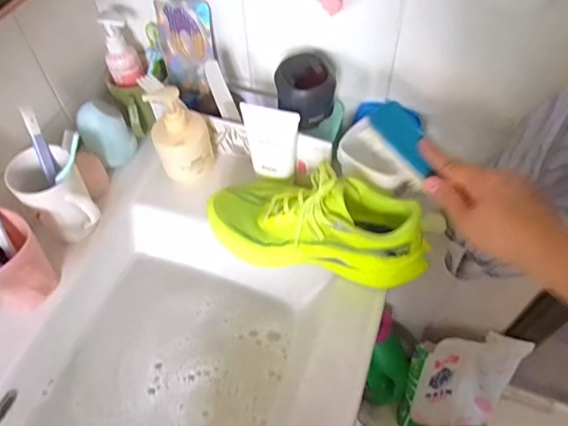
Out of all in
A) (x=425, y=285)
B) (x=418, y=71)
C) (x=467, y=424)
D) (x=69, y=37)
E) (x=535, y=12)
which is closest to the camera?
(x=535, y=12)

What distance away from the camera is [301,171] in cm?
64.9

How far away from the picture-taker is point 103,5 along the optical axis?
68.0cm

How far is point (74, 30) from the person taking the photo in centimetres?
67.2

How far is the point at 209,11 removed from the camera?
0.625 m

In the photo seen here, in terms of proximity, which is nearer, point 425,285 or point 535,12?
point 535,12

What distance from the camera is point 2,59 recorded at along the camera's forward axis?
563 millimetres

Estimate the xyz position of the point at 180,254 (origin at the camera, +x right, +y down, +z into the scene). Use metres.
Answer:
(-0.155, 0.062, 0.701)

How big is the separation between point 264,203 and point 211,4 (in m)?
0.277

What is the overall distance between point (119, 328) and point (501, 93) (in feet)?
1.912

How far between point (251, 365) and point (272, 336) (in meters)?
0.047

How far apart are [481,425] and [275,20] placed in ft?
3.657

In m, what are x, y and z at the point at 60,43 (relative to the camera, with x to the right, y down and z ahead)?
(-0.319, -0.241, 0.664)

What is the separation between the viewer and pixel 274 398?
22.97 inches

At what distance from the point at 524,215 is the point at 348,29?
33.8 centimetres

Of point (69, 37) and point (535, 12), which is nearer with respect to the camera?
point (535, 12)

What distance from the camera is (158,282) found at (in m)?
0.683

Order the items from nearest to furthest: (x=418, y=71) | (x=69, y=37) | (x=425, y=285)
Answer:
1. (x=418, y=71)
2. (x=69, y=37)
3. (x=425, y=285)

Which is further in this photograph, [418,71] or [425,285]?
[425,285]

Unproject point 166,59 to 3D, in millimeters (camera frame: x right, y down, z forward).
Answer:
(-176, -229, 696)

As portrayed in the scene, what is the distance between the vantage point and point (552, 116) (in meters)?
0.534

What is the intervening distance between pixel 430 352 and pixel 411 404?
0.178 m

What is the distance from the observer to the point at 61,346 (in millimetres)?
619
